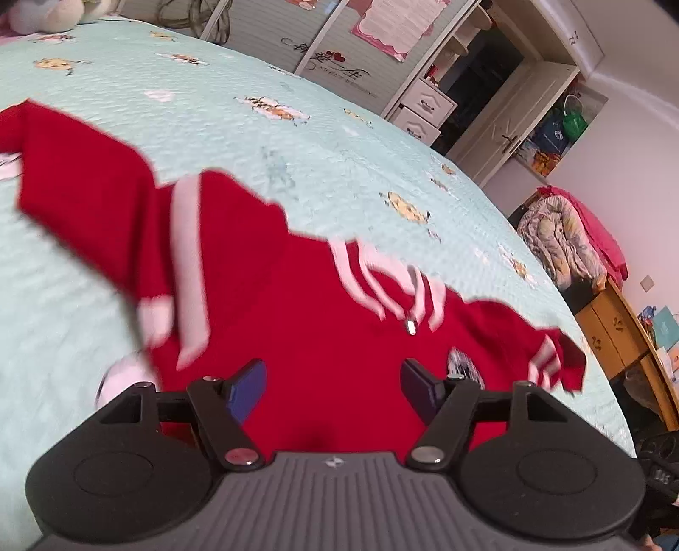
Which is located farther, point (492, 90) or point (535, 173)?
point (492, 90)

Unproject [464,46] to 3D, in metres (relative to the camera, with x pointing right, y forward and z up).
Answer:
(1.044, 1.788, 1.913)

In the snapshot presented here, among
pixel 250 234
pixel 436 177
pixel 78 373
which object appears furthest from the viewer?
pixel 436 177

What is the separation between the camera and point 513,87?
7.572ft

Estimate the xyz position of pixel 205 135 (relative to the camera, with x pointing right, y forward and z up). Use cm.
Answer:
(-16.7, 35.7, 20.1)

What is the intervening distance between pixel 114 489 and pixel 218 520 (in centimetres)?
2.6

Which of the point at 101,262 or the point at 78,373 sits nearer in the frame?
the point at 78,373

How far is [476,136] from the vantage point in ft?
8.75

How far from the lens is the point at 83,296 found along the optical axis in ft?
0.53

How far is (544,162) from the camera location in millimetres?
2136

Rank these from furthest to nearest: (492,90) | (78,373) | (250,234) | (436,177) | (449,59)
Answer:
(492,90) > (449,59) > (436,177) > (250,234) > (78,373)

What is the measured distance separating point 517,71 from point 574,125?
3.256 ft

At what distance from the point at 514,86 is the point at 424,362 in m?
3.40

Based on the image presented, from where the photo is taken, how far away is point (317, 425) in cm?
18.2

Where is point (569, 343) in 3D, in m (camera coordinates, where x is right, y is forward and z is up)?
(0.441, 0.462, -0.102)

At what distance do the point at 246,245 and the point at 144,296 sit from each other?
0.271 ft

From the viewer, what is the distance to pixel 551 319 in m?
0.67

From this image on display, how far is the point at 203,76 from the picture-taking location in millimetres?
525

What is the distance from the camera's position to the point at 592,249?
4.021 ft

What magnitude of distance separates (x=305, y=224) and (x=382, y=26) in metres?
2.02

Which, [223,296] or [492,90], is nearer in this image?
[223,296]

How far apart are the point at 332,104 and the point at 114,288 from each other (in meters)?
0.95

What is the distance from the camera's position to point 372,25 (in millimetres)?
1491
